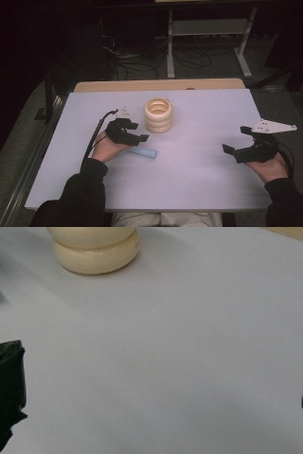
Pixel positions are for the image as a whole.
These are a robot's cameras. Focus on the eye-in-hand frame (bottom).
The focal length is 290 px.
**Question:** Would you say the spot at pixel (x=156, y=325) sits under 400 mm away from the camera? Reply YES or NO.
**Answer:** YES.

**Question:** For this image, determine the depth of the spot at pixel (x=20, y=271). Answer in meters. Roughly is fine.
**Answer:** I'd estimate 0.32 m.

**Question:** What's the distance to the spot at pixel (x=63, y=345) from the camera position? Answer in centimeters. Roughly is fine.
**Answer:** I'd estimate 25 cm.

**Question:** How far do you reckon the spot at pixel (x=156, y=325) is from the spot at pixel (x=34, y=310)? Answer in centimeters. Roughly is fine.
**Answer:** 12 cm

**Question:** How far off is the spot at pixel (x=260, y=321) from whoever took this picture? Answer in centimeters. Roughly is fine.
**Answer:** Roughly 26 cm.

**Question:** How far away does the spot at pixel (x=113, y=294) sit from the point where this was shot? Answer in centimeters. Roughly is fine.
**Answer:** Around 29 cm.

